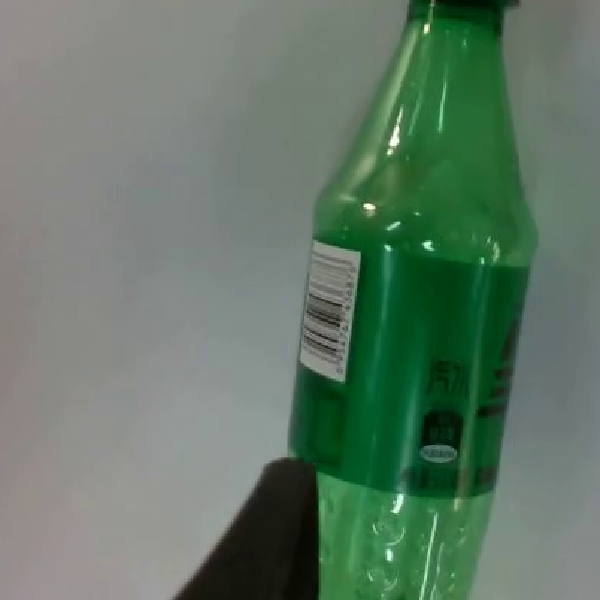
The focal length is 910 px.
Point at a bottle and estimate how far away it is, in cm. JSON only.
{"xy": [423, 233], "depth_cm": 22.6}
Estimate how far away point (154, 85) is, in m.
0.281
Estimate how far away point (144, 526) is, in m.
0.297
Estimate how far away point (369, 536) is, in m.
0.234
